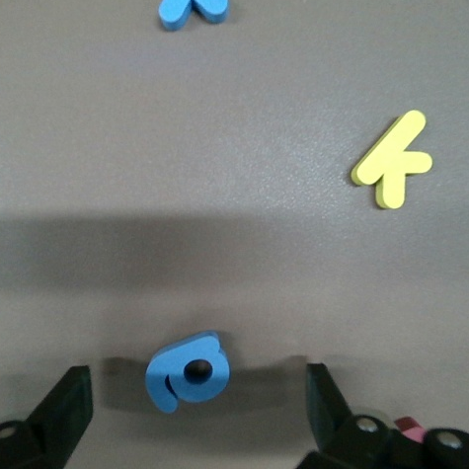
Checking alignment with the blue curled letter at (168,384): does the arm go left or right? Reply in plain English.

For the blue curled letter at (168,384), it's left.

